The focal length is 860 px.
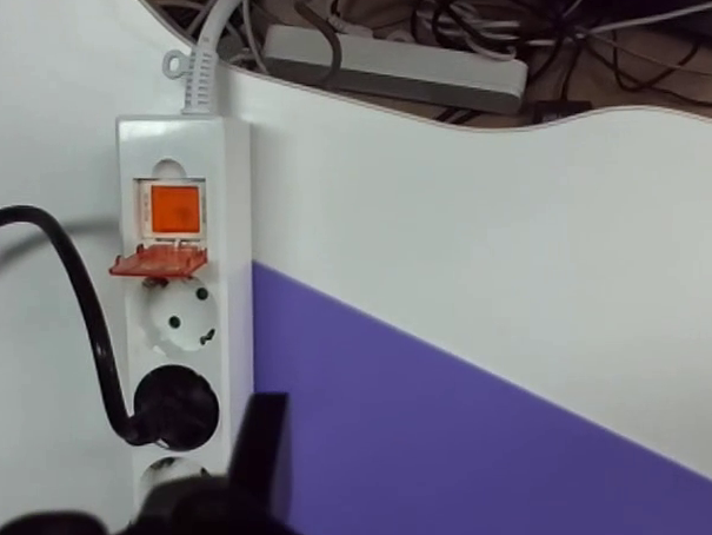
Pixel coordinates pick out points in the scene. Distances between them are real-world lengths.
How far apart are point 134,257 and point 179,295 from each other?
32mm

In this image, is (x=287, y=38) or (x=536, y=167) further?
(x=287, y=38)

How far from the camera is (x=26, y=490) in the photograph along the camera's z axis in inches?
17.42

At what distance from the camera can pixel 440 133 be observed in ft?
1.286

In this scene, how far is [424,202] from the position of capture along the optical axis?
1.301ft

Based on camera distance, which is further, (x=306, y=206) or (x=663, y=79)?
(x=663, y=79)

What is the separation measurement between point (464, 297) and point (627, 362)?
0.263 feet

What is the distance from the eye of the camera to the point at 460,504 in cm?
41.1

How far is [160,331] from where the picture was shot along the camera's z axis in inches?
15.48

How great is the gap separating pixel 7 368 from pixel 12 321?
0.025 m

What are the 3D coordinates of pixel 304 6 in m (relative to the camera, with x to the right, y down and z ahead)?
(-0.065, -0.327, 1.117)

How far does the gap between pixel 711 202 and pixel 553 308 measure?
0.082m

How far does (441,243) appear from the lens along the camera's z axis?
398 mm

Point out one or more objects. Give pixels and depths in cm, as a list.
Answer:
- black plug [179,405]: 37.6 cm

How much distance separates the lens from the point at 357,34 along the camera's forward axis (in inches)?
43.09

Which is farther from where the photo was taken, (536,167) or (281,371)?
(281,371)

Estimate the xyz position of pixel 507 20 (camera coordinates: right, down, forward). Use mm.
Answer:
(182, -294, 1056)

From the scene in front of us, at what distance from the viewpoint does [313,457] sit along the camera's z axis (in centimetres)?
41.9
